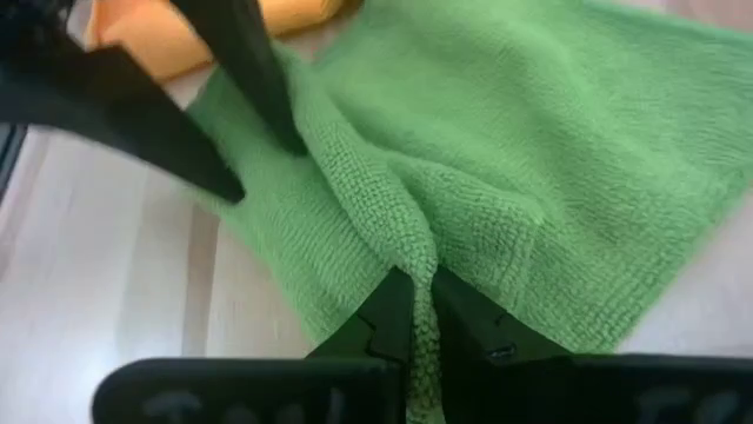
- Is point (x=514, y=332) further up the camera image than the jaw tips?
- No.
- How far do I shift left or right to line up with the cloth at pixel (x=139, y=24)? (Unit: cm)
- Roughly 13.1 cm to the left for the cloth at pixel (x=139, y=24).
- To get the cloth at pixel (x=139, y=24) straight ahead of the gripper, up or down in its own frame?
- To aim directly at the cloth at pixel (x=139, y=24), the end effector must shift, in its own frame, up.
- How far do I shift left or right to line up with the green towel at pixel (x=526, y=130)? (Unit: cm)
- Roughly 4.1 cm to the right for the green towel at pixel (x=526, y=130).
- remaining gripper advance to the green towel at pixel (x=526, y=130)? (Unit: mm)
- The green towel at pixel (x=526, y=130) is 39 mm ahead.
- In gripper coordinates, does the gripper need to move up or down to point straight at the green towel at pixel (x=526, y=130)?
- In the gripper's frame, pointing straight at the green towel at pixel (x=526, y=130) requires the gripper to move up.
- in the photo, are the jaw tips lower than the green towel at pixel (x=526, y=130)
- Yes.
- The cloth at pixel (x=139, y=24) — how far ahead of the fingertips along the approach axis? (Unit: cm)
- 11.4 cm more.
